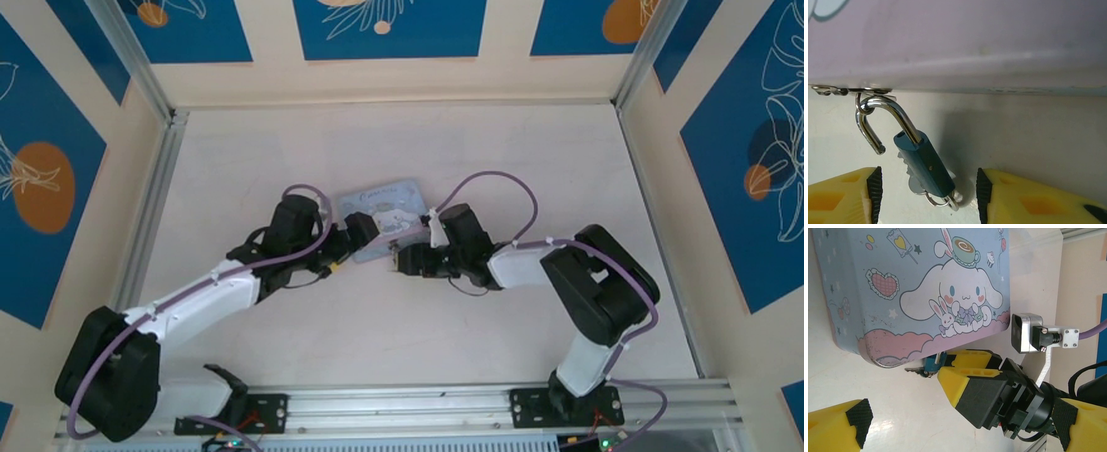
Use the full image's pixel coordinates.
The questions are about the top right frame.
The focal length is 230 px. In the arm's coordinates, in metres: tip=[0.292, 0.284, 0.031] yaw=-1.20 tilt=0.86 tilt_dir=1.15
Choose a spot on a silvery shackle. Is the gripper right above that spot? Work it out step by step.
Silvery shackle: at (908, 127)
Where the gripper would land: (930, 179)
Offset right in the picture: about -0.001 m
Offset up in the picture: about 0.021 m
Picture right, in the arm's axes = (cos(yaw), sin(yaw)) = (cos(-1.20), sin(-1.20)) = (0.362, -0.932)
Picture up, in the arm's axes = (-sin(yaw), cos(yaw)) = (0.932, 0.362)
Move = offset right * picture right + offset up * picture up = -0.001 * (0.362, -0.932) + 0.021 * (0.932, 0.362) = (0.019, 0.009) m
Goal = tip + move = (0.292, 0.284) + (0.019, 0.009) = (0.311, 0.293) m
Distance to move = sqrt(0.019^2 + 0.009^2) = 0.021 m
Lined up (within 0.02 m)? 0.021 >= 0.02, so no
